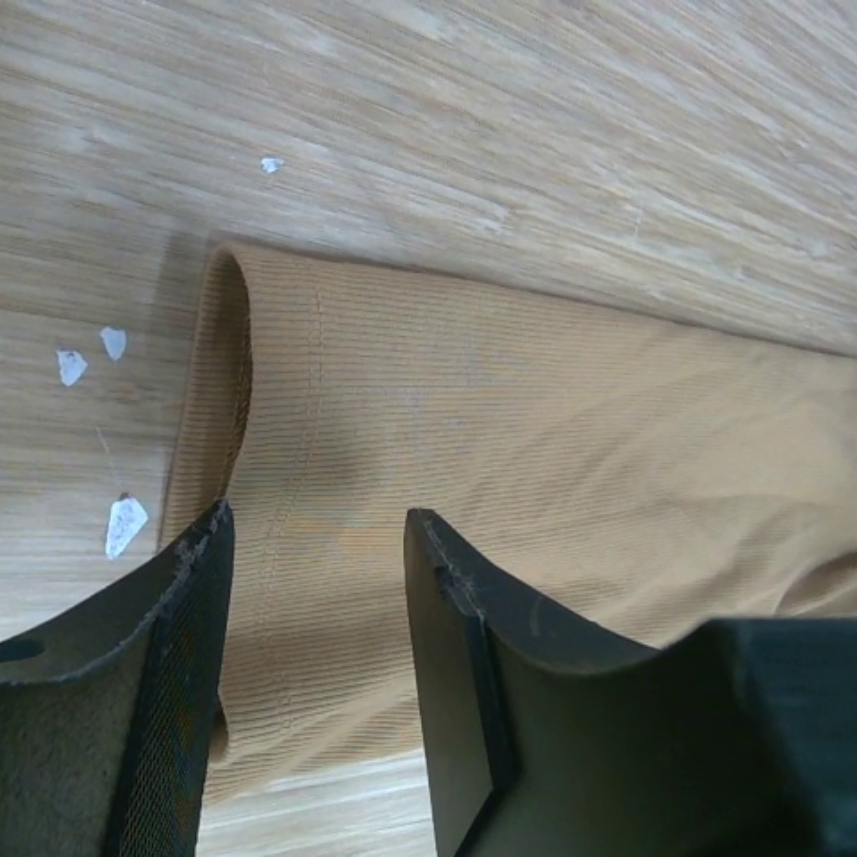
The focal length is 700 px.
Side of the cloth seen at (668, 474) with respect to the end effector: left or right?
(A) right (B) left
A
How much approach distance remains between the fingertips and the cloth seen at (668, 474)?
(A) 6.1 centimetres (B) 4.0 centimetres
A
